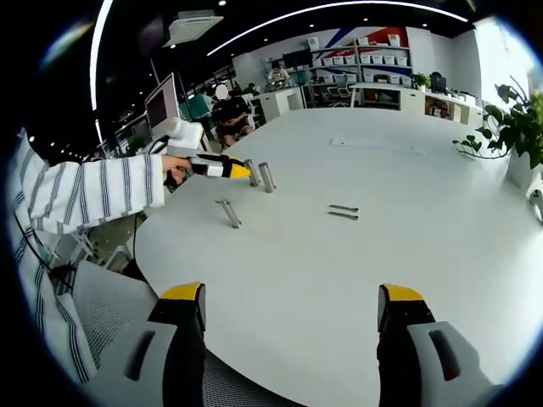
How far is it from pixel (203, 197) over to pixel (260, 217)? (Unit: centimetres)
I'd say 21.1 centimetres.
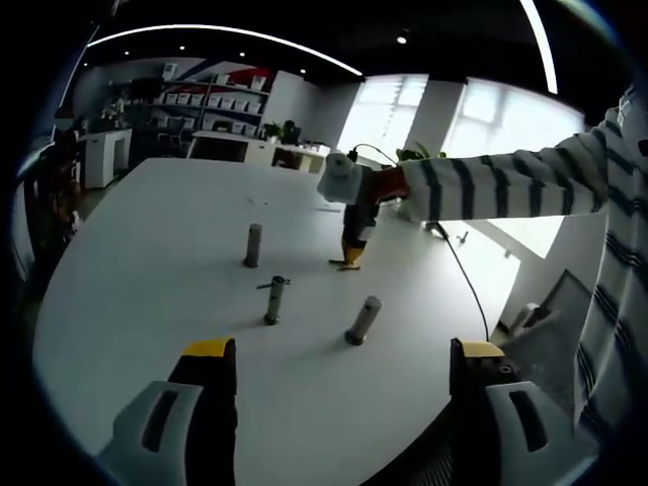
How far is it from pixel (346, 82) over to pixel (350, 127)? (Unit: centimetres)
I'd say 139.4 centimetres.
